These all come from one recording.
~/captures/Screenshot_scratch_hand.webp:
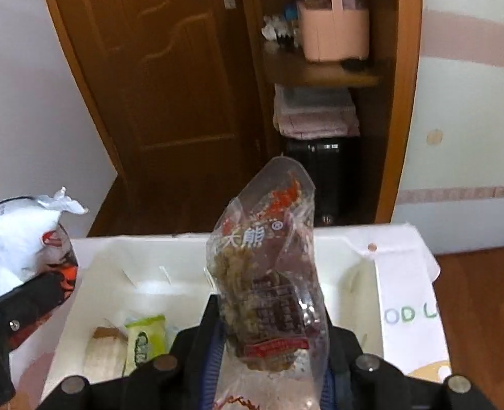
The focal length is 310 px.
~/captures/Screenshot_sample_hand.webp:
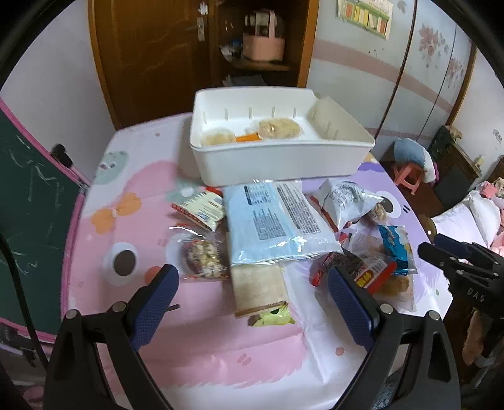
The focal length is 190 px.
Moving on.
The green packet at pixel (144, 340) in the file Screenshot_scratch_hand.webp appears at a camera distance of 27.0 cm.
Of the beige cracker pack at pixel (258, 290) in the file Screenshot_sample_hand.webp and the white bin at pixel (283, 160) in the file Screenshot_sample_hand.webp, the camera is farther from the white bin.
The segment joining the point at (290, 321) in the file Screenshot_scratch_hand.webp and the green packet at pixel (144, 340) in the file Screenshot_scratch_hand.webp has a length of 23.7 cm.
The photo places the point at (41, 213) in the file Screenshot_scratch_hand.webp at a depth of 10.9 cm.
